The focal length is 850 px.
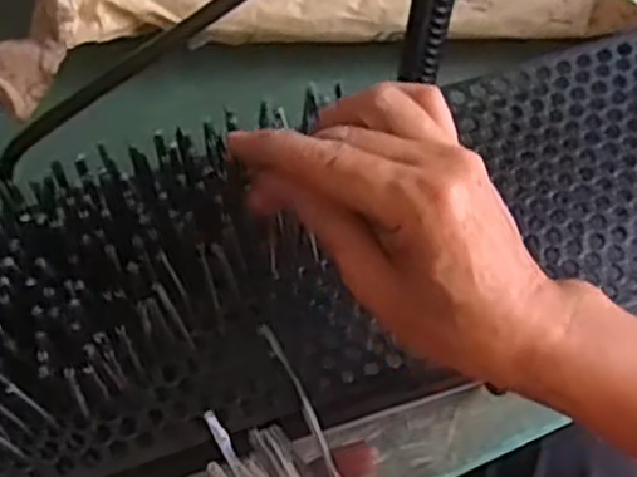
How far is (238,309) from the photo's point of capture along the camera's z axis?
401 millimetres

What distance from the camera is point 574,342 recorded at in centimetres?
31.1

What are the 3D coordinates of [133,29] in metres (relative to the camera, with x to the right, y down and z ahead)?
(-0.112, -0.126, 0.513)

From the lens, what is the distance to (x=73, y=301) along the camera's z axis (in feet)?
1.136

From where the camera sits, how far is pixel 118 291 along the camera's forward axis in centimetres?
34.9

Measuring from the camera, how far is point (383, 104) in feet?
1.043

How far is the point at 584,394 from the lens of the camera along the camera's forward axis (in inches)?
12.19

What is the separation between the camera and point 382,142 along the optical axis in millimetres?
312

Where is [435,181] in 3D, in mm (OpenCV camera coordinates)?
(39, -19, 288)

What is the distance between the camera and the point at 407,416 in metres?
0.456

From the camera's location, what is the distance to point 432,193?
0.938 feet

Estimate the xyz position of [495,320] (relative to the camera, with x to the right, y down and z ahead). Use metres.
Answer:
(0.062, 0.029, 0.304)
